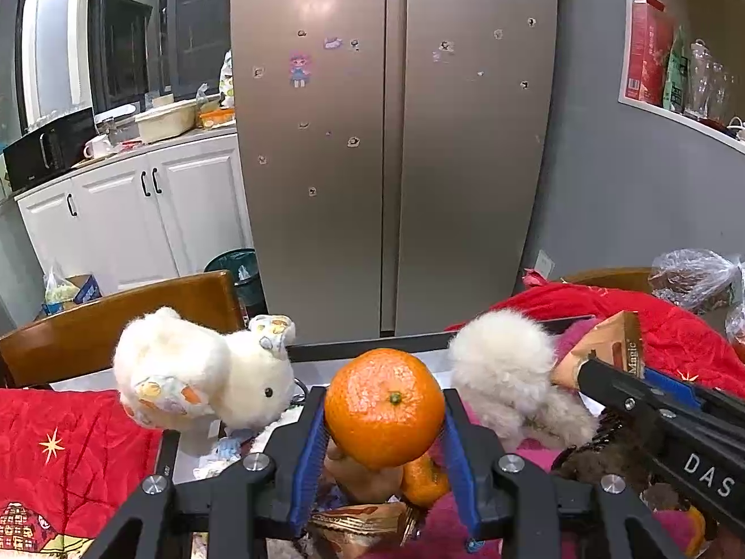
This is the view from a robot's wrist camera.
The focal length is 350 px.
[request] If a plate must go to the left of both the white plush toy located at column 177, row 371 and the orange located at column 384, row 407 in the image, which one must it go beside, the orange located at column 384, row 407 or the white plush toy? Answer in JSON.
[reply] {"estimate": "the white plush toy"}
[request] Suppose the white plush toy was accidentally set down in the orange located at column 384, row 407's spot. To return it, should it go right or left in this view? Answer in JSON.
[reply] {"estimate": "left"}
